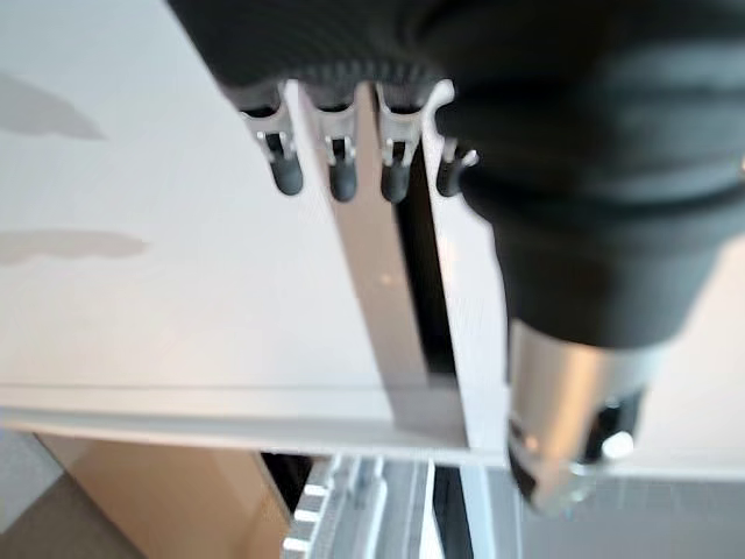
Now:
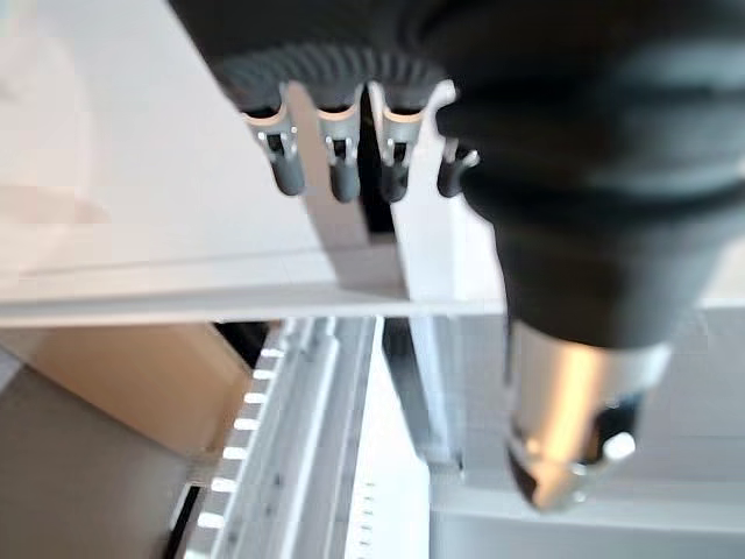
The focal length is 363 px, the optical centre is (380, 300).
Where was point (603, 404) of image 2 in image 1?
on the gripper
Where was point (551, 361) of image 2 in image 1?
on the gripper
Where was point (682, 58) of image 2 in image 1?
on the gripper
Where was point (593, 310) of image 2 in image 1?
on the gripper
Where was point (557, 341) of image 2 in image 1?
on the gripper
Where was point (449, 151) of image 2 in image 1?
on the gripper
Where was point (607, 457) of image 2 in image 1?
on the gripper
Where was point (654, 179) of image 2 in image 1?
on the gripper
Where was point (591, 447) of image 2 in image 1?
on the gripper
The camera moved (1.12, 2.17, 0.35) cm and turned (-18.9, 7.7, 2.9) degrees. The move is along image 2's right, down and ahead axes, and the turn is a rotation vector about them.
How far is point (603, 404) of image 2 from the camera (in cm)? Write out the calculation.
Same point in image 1: it moves with the camera, so can't triangulate
Depth ≈ 8.1 cm
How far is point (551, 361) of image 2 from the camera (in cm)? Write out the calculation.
Same point in image 1: it moves with the camera, so can't triangulate
Depth ≈ 8.0 cm
